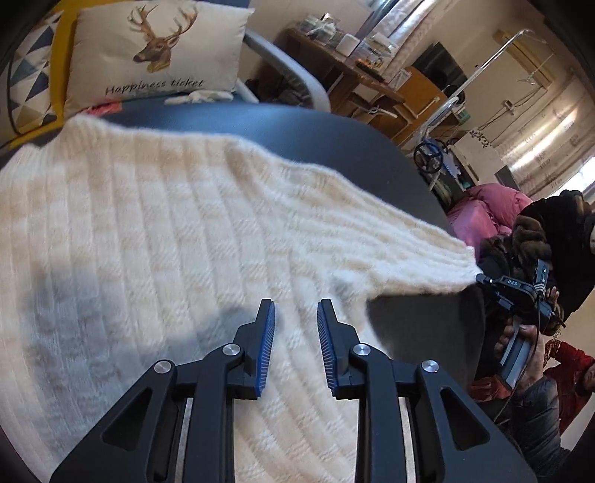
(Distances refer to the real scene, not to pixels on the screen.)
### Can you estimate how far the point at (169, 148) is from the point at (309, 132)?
19.4cm

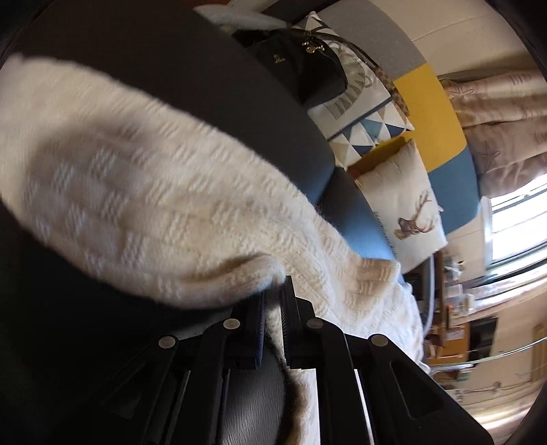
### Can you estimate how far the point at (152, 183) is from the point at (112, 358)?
8.9cm

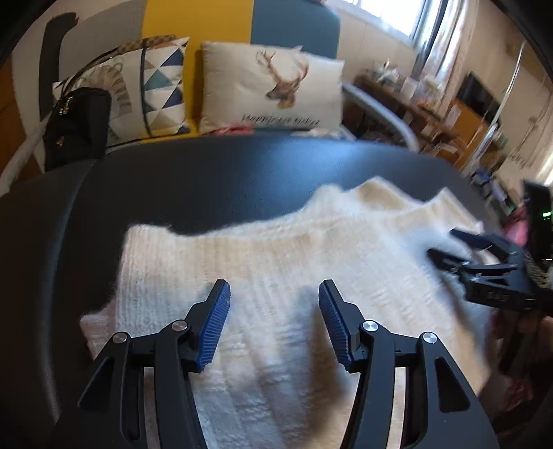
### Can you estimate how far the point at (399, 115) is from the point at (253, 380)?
151.7cm

